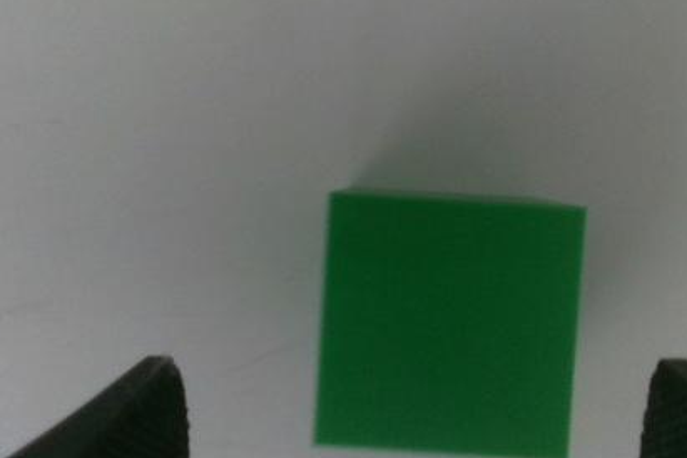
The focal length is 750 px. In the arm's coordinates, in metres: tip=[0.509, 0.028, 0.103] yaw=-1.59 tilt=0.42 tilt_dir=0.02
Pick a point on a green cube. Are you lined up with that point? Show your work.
Green cube: at (447, 361)
Spot straight below the gripper: (407, 395)
Error right in the image ≈ 0.007 m
Error up in the image ≈ 0.006 m
Image right, in the arm's axes = (cos(yaw), sin(yaw)) = (cos(-1.59), sin(-1.59)) = (-0.019, -1.000)
Image up, in the arm's axes = (-sin(yaw), cos(yaw)) = (1.000, -0.019)
Move = error right × image right + error up × image up = 0.007 × (-0.019, -1.000) + 0.006 × (1.000, -0.019) = (0.006, -0.007) m
New position = tip + move = (0.509, 0.028) + (0.006, -0.007) = (0.515, 0.021) m
Distance to move = √(0.006² + (-0.007)²) = 0.009 m
Lined up (within 0.02 m)? 0.009 < 0.02, so yes
